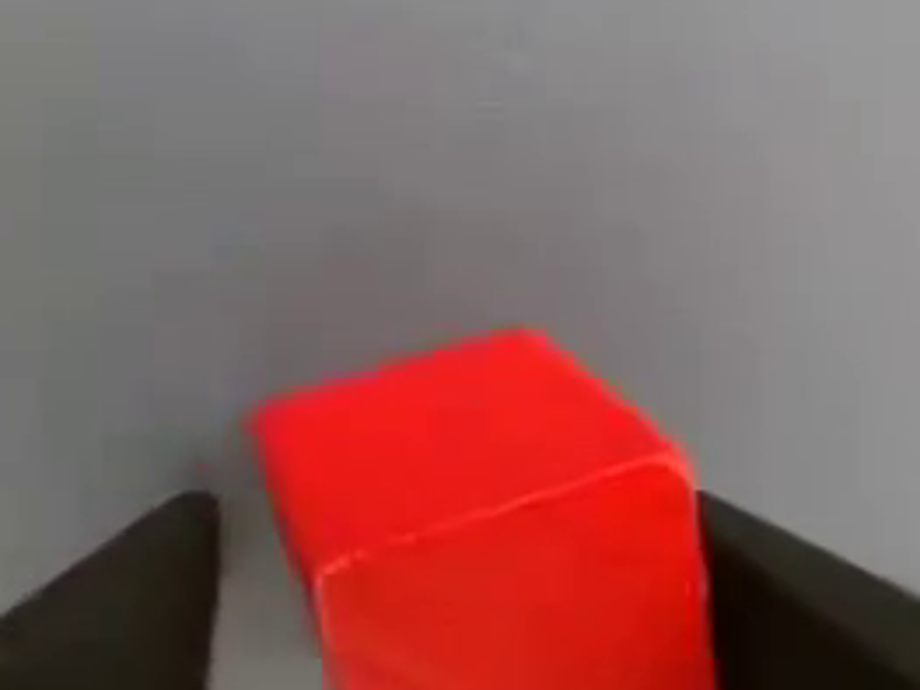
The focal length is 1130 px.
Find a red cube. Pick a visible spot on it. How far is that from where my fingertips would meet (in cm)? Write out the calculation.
Where the fingertips would meet: at (433, 535), depth ≈ 10.9 cm
Red cube: at (494, 579), depth ≈ 7.8 cm
Ahead = object depth - fingertip depth = 7.8 - 10.9 = -3.1 cm
Right of the fingertips ≈ 0.1 cm
Down from the fingertips ≈ -0.2 cm
Total distance = √(ahead² + right² + down²) = √((-3.1)² + 0.1² + (-0.2)²) = 3.1 cm
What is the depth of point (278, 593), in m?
0.11
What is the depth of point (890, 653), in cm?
7.1
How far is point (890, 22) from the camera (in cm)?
10.2
